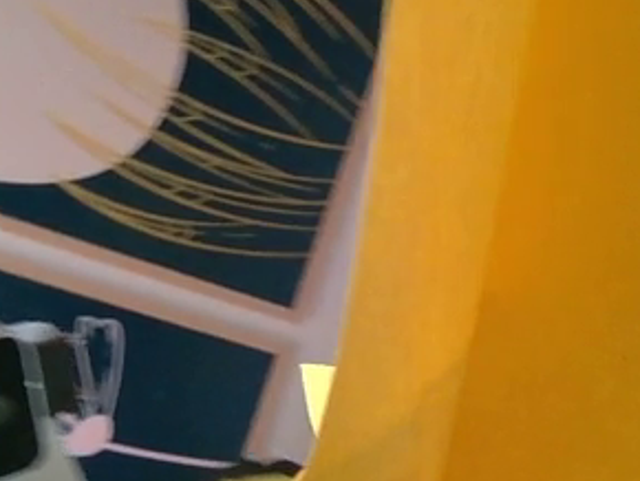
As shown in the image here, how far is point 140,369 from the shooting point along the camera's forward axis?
764 millimetres

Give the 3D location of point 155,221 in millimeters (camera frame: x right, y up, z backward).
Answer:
(-140, 15, -766)

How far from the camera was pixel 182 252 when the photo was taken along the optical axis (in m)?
0.77

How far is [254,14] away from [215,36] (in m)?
0.04

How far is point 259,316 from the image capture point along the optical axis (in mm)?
782

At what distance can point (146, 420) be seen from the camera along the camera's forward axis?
76.6 centimetres

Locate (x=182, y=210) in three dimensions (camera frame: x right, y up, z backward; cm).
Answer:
(-11.8, 2.5, -77.0)

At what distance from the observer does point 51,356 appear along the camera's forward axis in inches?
10.02

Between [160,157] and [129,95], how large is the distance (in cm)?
5.7

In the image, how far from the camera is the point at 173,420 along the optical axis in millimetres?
770

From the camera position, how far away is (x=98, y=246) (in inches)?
29.78

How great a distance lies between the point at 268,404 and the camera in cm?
78.5

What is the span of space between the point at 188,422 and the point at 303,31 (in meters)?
0.36

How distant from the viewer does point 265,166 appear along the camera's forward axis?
78.3 cm

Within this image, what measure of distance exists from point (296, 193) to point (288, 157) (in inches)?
1.27

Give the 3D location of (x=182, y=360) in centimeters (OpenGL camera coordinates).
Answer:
(-12.0, -10.6, -77.1)
